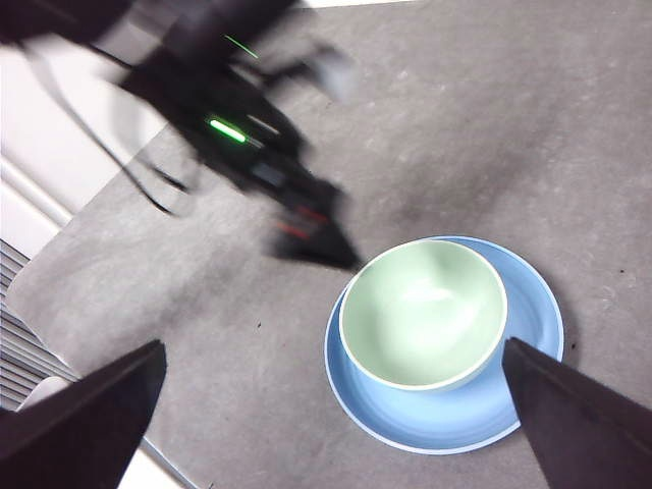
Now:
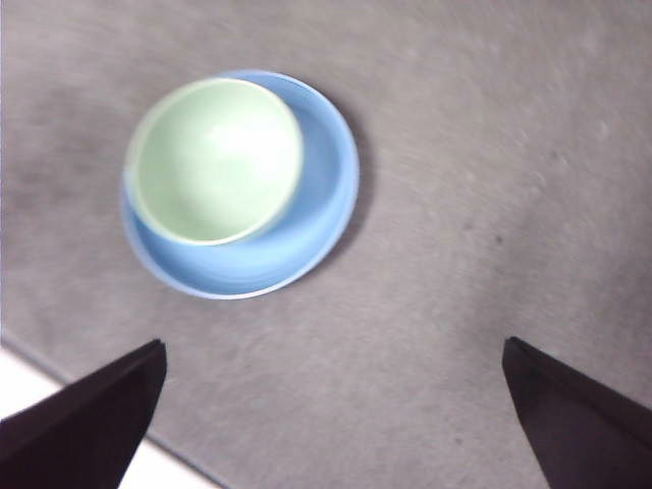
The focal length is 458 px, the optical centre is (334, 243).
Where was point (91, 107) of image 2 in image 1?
[228, 248]
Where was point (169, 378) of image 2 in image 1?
[260, 470]
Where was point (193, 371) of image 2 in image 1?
[281, 464]
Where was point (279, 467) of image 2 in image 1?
out of view
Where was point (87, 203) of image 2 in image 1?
[215, 318]
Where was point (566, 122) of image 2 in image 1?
[628, 242]
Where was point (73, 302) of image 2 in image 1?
[192, 398]
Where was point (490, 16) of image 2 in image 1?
[547, 164]
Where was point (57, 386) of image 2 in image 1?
[167, 473]
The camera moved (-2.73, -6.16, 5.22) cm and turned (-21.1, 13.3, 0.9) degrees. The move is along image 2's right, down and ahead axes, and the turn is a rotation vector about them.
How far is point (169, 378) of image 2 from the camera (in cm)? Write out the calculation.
Match in image 1: (260, 470)
Lens distortion: small
With the camera's turn undone = (260, 470) rotated by (21.1, -13.3, -0.9) degrees = (160, 294)
Shift in y = 294 - 378 = -84 px
Pixels from centre = 294 - 243 = 51 px
Depth = (focal length * move down - pixels from centre * move ahead) / shift = (458 * (-6.16) - 51 * 5.22) / (-84) = (-2821.28 - 266.22) / (-84) = -3087.5 / (-84) = 36.8 cm
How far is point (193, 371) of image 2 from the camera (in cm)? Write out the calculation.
Match in image 1: (281, 464)
Lens distortion: small
With the camera's turn undone = (281, 464) rotated by (21.1, -13.3, -0.9) degrees = (180, 287)
Shift in y = 287 - 371 = -84 px
Pixels from centre = 287 - 243 = 44 px
Depth = (focal length * move down - pixels from centre * move ahead) / shift = (458 * (-6.16) - 44 * 5.22) / (-84) = (-2821.28 - 229.68) / (-84) = -3050.96 / (-84) = 36.3 cm
